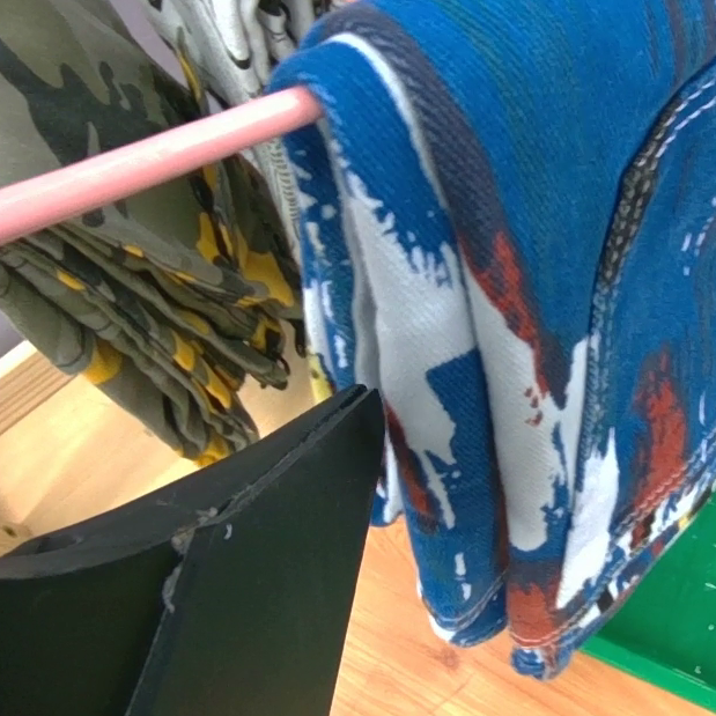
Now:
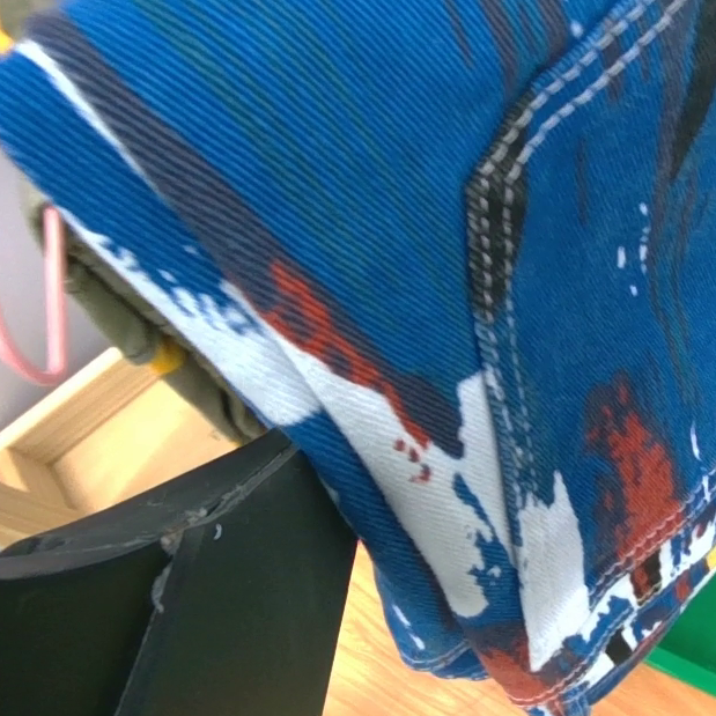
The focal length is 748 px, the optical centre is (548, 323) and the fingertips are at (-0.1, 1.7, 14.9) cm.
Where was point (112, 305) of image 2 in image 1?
[42, 310]
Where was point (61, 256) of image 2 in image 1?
out of view
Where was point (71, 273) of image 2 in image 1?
out of view
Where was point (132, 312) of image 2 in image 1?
[65, 318]
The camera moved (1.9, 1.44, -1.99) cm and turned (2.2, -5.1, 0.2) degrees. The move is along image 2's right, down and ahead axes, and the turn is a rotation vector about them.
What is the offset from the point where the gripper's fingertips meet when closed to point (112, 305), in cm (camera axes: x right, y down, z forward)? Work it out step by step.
Same point in image 1: (42, 310)
Lens distortion: small
With the camera's turn undone = (42, 310) rotated by (-2.2, 5.1, -0.2) degrees = (134, 340)
Shift in y = 340 − 305 = 35 px
Pixels from centre = 340 − 323 = 17 px
Depth = (focal length × move down − pixels from centre × move ahead) ÷ shift = (748 × 1.44 − 17 × (-1.99)) ÷ 35 = (1077.12 − (-33.83)) ÷ 35 = 1110.95 ÷ 35 = 31.7 cm
Right of the camera ≈ -18.7 cm
Down from the camera ≈ -0.8 cm
From the fingertips = (right, down, depth) − fingertips = (-18.7, -0.8, 31.7) − (-0.1, 1.7, 14.9) = (-18.6, -2.5, 16.8) cm
Between the fingers? no
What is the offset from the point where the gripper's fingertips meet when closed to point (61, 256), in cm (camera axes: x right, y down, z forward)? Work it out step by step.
Same point in image 1: out of view, so can't triangulate
Depth ≈ 29.0 cm
Right of the camera ≈ -19.1 cm
Down from the camera ≈ -2.6 cm
From the fingertips = (right, down, depth) − fingertips = (-19.1, -2.6, 29.0) − (-0.1, 1.7, 14.9) = (-19.0, -4.3, 14.1) cm
Between the fingers? no
